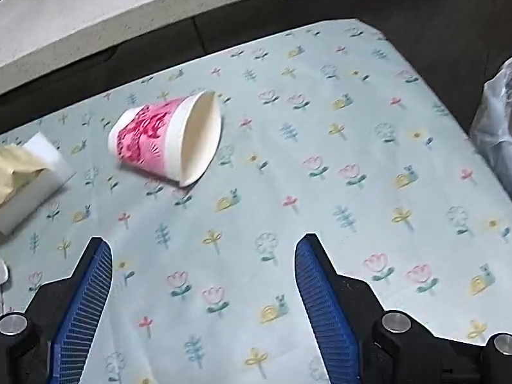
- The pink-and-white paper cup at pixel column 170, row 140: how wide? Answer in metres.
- 0.095 m
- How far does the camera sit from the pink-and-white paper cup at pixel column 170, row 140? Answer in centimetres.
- 31.4 cm
